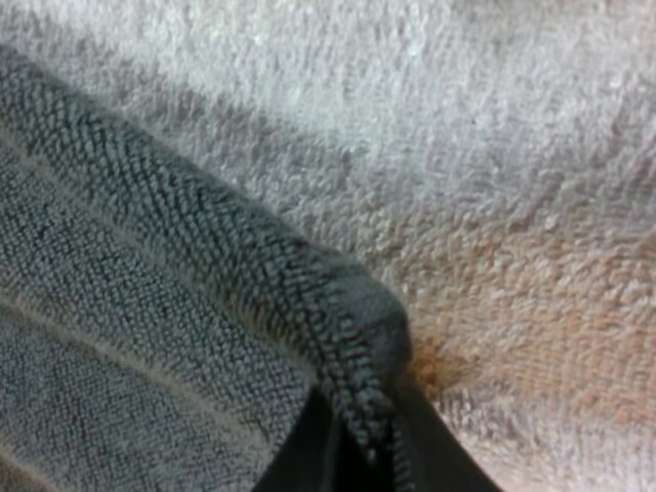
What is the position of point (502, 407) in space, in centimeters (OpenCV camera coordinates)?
(3.7, 3.4, 14.0)

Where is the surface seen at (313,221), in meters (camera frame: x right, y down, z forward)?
(-0.005, -0.008, 0.144)

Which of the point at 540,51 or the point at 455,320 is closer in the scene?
the point at 540,51

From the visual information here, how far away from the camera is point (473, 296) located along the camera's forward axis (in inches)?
5.26

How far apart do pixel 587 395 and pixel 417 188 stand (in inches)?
2.19

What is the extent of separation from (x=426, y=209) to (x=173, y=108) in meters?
0.066

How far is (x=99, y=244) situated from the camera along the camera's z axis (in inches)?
6.06

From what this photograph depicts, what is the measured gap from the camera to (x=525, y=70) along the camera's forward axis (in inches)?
4.49

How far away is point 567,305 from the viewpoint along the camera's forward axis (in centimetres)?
12.6

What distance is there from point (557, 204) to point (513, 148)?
0.54 inches

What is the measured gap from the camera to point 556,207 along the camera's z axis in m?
0.120

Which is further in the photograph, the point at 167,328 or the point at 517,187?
the point at 167,328

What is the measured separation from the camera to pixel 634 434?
0.424ft

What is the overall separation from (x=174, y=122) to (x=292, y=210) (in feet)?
0.119

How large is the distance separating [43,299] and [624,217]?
0.444 ft

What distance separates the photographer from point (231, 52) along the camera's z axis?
138mm

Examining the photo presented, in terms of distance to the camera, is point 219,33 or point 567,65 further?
point 219,33

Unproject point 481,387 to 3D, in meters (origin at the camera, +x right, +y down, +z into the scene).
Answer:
(0.033, 0.030, 0.140)

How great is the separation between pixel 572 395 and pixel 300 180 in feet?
0.244

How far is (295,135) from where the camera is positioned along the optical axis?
139mm

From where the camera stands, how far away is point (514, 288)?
0.424 feet
